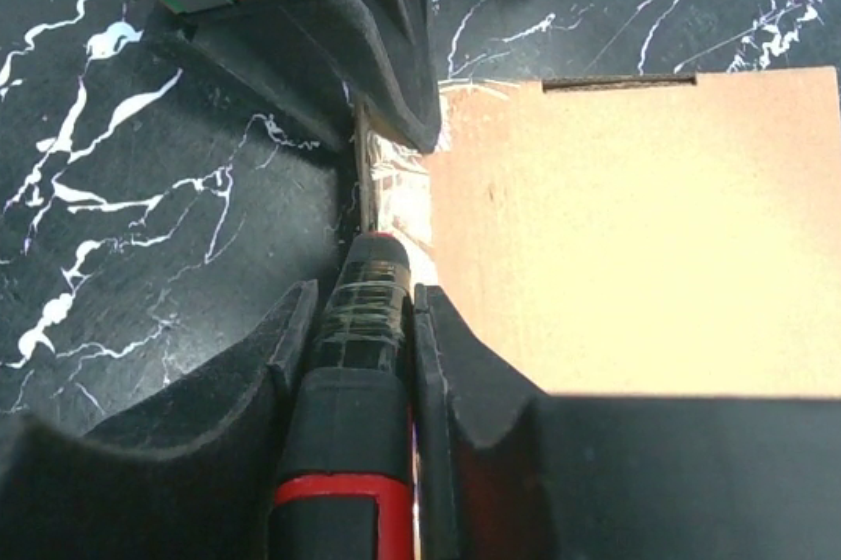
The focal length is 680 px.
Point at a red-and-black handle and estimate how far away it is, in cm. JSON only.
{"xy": [342, 524], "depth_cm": 8.5}
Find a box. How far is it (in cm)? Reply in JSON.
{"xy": [618, 215], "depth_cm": 24.1}
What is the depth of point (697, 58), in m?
0.32
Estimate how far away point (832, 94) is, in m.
0.26
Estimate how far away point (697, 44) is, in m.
0.32
